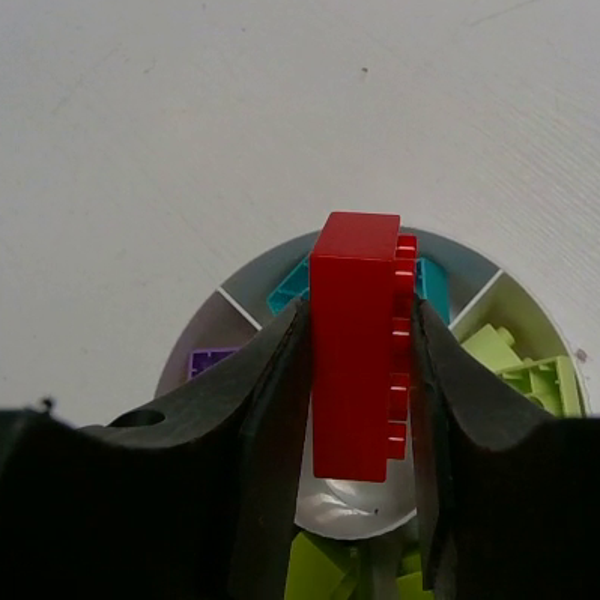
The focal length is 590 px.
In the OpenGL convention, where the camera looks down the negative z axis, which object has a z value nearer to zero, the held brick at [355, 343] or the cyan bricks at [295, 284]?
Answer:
The held brick
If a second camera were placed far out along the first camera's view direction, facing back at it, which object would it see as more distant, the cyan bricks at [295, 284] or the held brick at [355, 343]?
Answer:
The held brick
